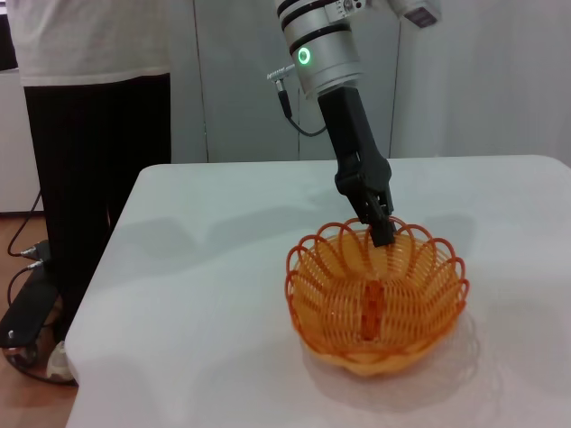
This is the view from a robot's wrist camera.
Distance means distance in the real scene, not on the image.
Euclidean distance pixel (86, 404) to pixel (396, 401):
210 millimeters
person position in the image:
(88, 133)
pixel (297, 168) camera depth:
752 millimeters
